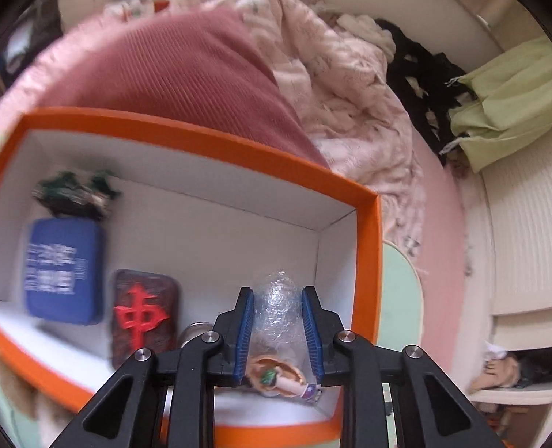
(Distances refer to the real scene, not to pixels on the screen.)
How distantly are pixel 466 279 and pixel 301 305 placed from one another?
2.391ft

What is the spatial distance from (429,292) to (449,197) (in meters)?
0.368

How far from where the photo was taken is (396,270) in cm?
18.8

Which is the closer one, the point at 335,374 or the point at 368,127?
the point at 335,374

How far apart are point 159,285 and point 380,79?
1.747ft

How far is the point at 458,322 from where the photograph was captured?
45.1cm

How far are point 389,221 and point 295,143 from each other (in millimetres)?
323

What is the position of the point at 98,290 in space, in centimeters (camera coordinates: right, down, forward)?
(-10.6, 3.8, 9.9)

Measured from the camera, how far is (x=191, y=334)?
0.374 ft

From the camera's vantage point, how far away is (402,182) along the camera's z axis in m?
0.478

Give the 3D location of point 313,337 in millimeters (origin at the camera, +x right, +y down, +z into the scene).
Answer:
(15, 45, 80)

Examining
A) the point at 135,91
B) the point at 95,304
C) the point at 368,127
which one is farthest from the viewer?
the point at 368,127

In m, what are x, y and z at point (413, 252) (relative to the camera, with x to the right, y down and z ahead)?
(0.312, 0.060, 0.440)

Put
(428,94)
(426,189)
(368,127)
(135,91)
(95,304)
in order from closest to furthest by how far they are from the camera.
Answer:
(95,304), (135,91), (368,127), (426,189), (428,94)

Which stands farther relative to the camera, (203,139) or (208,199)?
(208,199)

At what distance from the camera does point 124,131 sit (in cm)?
8.8

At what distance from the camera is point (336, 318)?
0.290 ft

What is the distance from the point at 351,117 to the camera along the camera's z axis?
46.6 cm

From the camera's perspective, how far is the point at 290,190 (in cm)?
12.1

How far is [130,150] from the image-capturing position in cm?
10.1

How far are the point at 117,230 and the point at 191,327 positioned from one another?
3.01 inches

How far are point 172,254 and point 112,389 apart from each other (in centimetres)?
9.2

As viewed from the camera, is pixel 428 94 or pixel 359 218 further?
pixel 428 94
